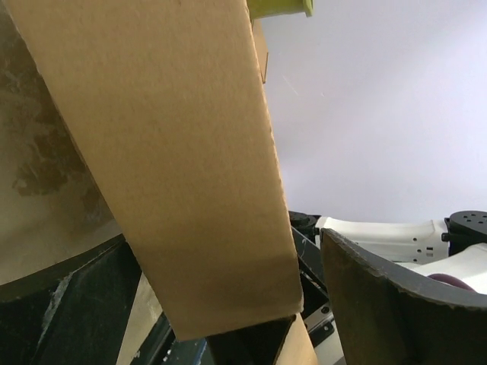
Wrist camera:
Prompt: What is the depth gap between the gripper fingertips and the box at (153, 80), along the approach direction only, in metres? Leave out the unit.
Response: 0.008

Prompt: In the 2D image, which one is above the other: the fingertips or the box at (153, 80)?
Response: the box at (153, 80)

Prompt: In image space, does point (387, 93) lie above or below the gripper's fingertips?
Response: above

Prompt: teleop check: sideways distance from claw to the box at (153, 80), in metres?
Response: left 0.022

